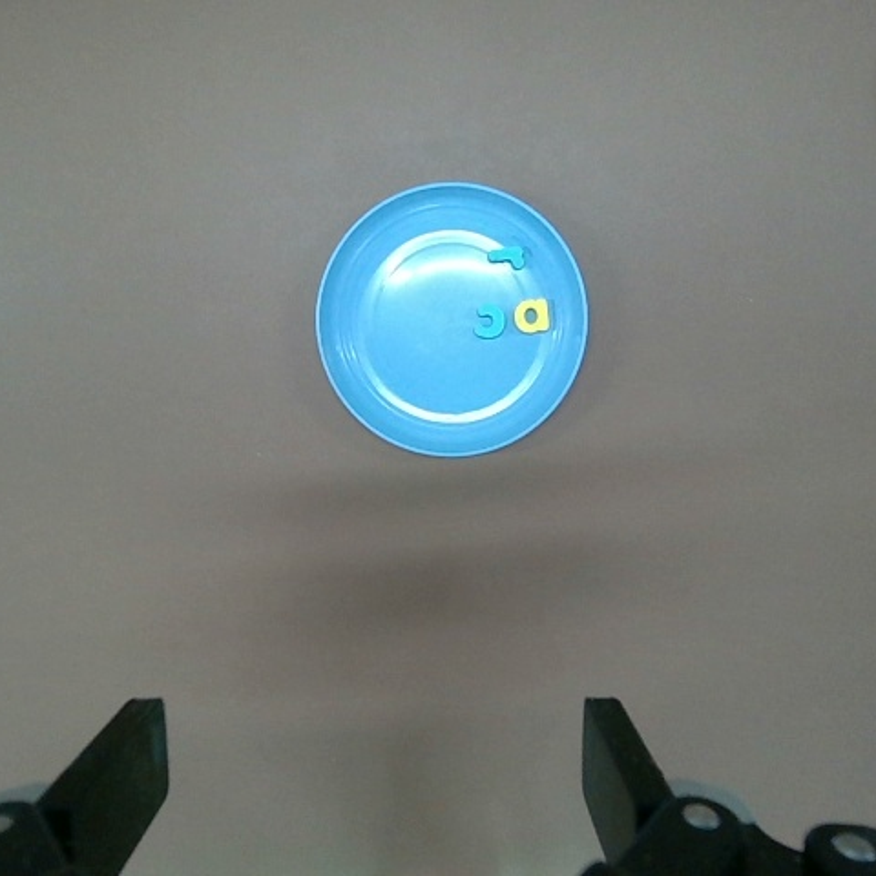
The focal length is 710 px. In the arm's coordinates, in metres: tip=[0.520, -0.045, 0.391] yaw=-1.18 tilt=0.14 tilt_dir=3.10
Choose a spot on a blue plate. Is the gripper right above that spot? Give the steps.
Blue plate: at (449, 314)
Where the gripper would land: (437, 418)
Offset right in the picture ~ 0.010 m
Offset up in the picture ~ 0.078 m
Picture right, in the arm's axes = (cos(yaw), sin(yaw)) = (cos(-1.18), sin(-1.18)) = (0.381, -0.925)
Picture up, in the arm's axes = (-sin(yaw), cos(yaw)) = (0.925, 0.381)
Move = offset right * picture right + offset up * picture up = 0.010 * (0.381, -0.925) + 0.078 * (0.925, 0.381) = (0.076, 0.020) m
Goal = tip + move = (0.520, -0.045) + (0.076, 0.020) = (0.596, -0.025) m
Length of the move = sqrt(0.076**2 + 0.020**2) = 0.079 m
Lined up (within 0.02 m)? 0.079 >= 0.02, so no
